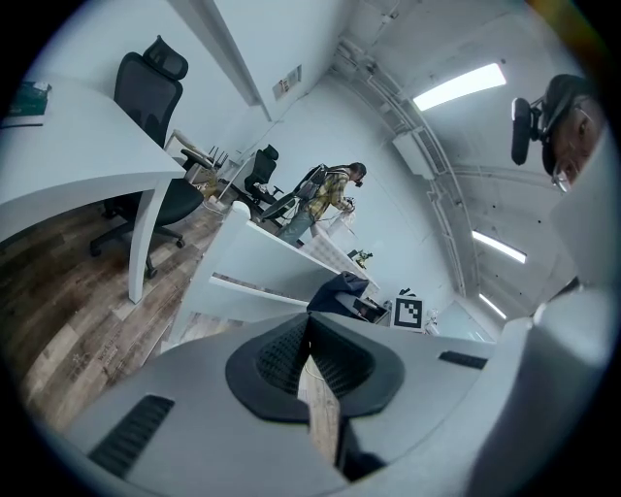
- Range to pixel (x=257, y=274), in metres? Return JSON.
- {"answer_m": 0.25}
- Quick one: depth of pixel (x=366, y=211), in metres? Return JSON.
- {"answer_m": 2.87}
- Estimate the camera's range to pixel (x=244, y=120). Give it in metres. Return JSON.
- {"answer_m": 1.61}
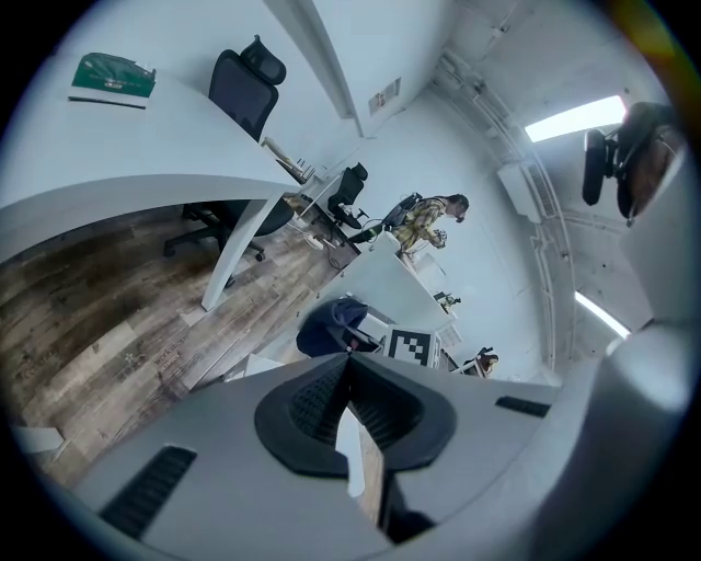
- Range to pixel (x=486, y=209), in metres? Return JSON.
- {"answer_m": 2.25}
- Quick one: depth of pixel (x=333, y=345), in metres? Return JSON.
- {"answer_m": 0.28}
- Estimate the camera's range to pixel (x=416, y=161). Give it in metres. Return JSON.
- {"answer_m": 2.23}
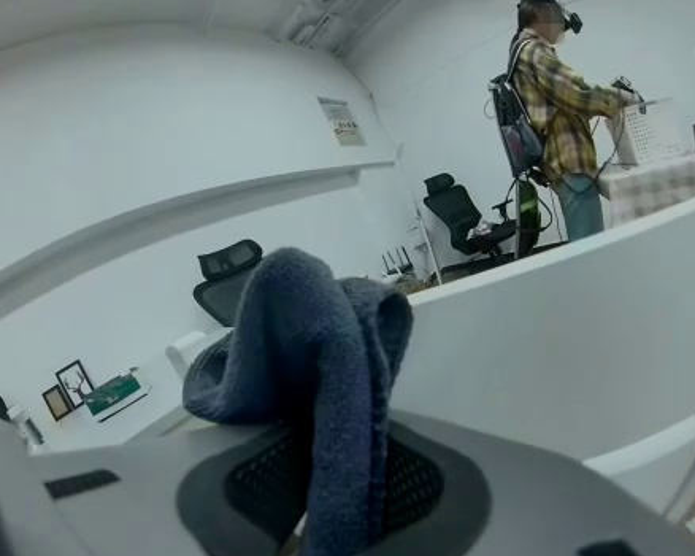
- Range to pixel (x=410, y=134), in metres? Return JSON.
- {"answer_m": 2.41}
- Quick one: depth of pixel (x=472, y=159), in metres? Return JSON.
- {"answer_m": 2.12}
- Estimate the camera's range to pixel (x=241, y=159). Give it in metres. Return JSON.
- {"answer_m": 1.38}
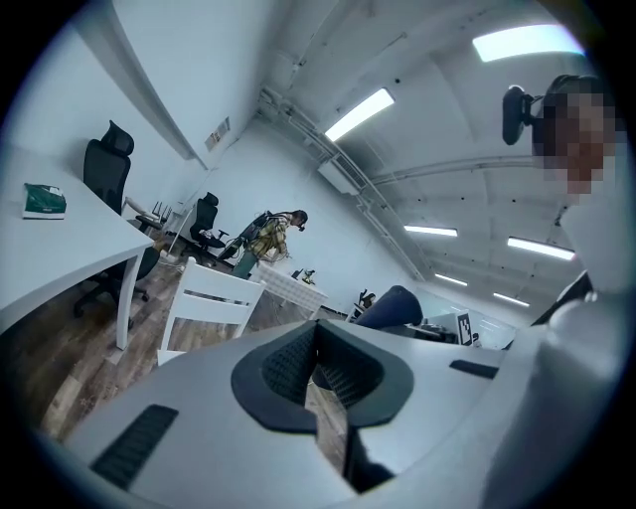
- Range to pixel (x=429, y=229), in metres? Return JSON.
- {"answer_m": 2.73}
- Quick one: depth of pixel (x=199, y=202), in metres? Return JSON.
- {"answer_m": 2.09}
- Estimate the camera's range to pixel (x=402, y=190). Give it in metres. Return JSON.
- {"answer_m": 3.15}
